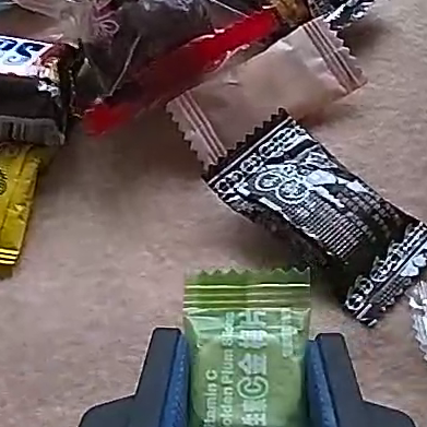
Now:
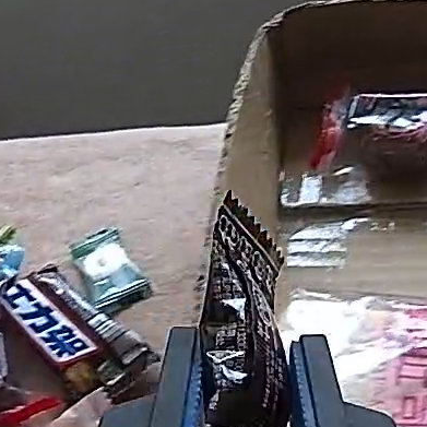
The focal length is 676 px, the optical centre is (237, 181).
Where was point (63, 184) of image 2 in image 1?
out of view
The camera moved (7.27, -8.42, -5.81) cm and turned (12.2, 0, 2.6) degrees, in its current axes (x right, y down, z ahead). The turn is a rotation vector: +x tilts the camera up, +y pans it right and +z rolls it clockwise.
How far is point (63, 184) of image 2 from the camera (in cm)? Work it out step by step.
Match in image 1: out of view, so can't triangulate
Depth by eye ~ 35.3 cm
